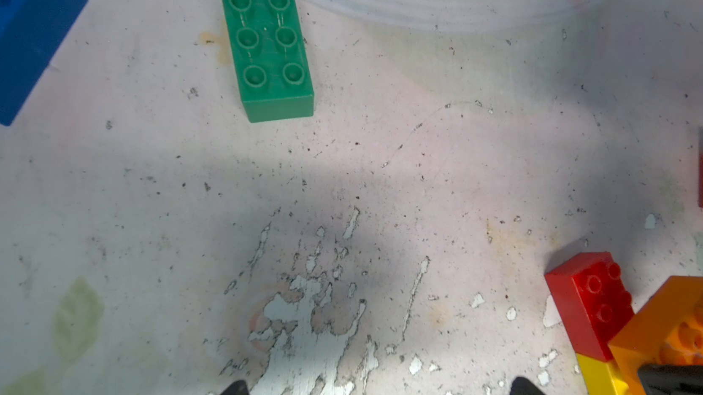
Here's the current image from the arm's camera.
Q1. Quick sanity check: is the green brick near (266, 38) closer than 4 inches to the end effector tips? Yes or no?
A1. no

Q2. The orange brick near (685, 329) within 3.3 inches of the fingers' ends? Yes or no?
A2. no

